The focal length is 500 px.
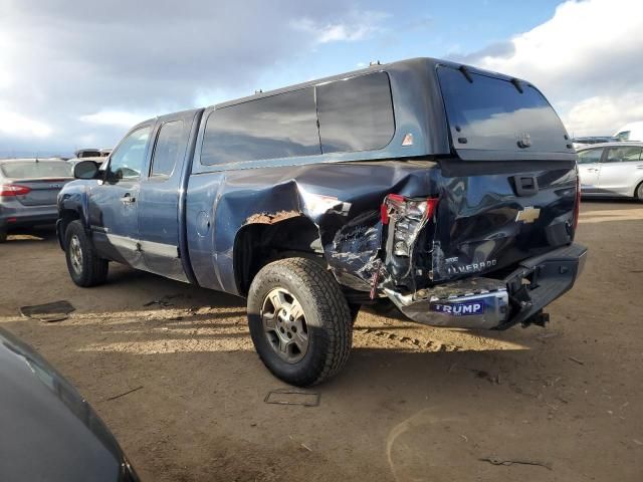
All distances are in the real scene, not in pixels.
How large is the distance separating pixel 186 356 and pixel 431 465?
7.17 feet

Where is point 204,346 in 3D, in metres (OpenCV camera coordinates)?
(-0.99, 0.89, 4.19)

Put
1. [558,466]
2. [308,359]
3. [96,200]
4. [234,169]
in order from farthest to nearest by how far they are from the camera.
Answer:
[96,200], [234,169], [308,359], [558,466]

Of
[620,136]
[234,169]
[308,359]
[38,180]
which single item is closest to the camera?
[308,359]

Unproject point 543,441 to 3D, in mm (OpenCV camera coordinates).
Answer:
(1251, 1132, 2801)

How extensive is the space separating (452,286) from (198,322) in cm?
277

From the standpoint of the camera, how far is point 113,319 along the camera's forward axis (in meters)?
4.92

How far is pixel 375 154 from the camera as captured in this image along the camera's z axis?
9.94 feet

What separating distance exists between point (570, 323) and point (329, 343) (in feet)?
8.85

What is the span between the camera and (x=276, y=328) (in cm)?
354

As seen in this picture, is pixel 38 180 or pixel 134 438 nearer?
pixel 134 438

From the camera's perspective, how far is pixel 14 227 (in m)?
9.06

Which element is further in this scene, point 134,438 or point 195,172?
point 195,172

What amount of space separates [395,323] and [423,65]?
2498mm

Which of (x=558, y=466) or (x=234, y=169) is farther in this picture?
(x=234, y=169)

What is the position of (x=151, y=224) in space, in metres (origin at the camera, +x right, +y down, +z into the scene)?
(-1.61, -0.16, 4.68)

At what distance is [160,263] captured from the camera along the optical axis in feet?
15.4

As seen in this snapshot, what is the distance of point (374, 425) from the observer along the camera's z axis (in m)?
3.00

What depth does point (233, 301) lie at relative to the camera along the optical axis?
539cm

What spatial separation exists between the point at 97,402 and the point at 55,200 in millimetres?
7227

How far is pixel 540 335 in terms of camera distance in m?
4.33

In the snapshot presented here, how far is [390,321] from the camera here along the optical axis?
15.5 ft

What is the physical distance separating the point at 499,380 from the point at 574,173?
174 cm
